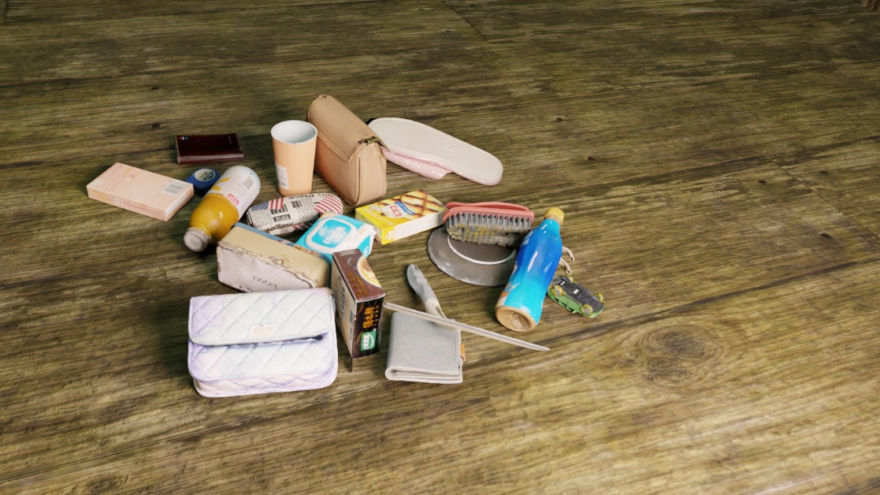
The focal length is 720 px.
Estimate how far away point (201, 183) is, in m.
1.268
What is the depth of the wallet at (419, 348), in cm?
99.2
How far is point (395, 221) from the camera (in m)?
1.212
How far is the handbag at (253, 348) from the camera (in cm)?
95.0
